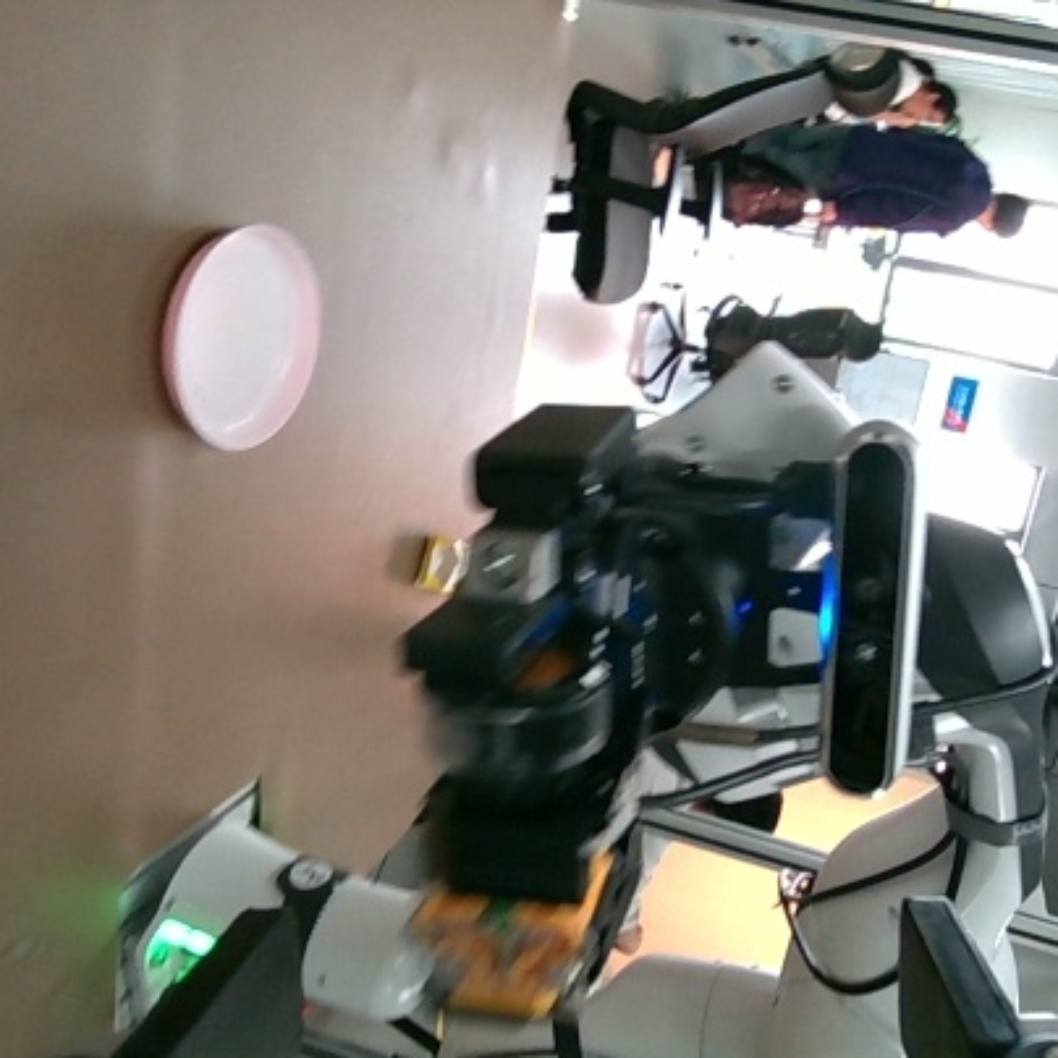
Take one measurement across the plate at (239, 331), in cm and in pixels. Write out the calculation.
Physical size ~ 18.7 cm
Edge pixels: (240, 229), (240, 449)
Size in the image = 449 - 229 = 220 px
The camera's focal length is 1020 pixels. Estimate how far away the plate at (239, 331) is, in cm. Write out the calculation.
Distance from the camera = focal length * physical size / size in the image = 1020 * 18.7 / 220 = 86.7 cm
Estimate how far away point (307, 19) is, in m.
0.850
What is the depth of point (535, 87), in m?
1.345
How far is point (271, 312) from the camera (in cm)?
88.5
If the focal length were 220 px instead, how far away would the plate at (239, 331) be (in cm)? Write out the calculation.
Distance from the camera = focal length * physical size / size in the image = 220 * 18.7 / 220 = 18.7 cm
